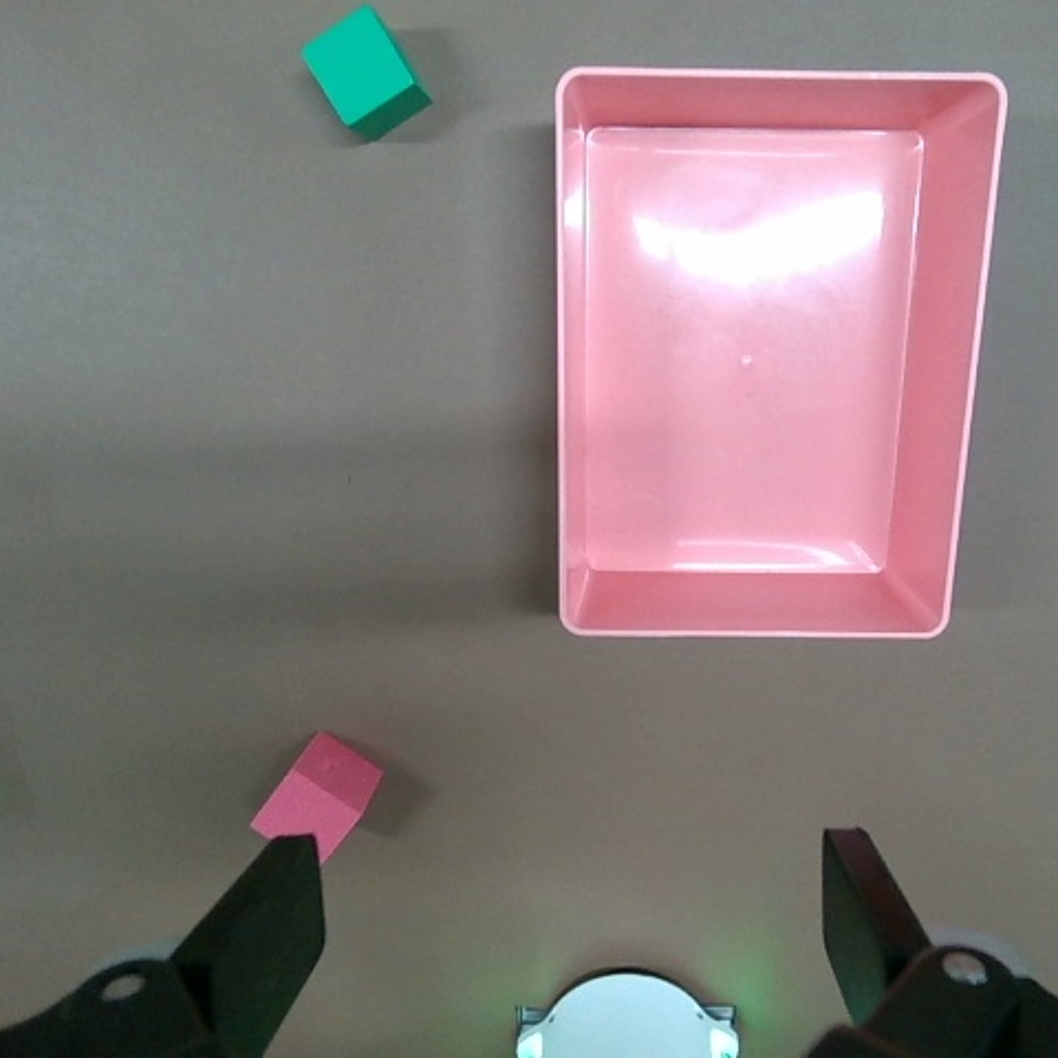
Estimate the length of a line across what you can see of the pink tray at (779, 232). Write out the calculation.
Actual size ≈ 32.2 cm
Edges: (776, 633), (781, 73)
Apparent size = √((781 − 776)² + (633 − 73)²) = 560 px
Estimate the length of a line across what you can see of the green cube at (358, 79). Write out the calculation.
Actual size ≈ 4.9 cm
Edges: (329, 97), (401, 53)
Apparent size = √((401 − 329)² + (97 − 53)²) = 84 px
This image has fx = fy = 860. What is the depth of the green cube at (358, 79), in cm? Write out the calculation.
Distance = focal length × actual size / apparent size = 860 × 4.9 / 84 = 50.2 cm
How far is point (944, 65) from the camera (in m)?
0.535
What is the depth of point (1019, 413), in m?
0.593
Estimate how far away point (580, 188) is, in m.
0.543
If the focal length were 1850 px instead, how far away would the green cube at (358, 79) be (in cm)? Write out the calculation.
Distance = focal length × actual size / apparent size = 1850 × 4.9 / 84 = 107.9 cm
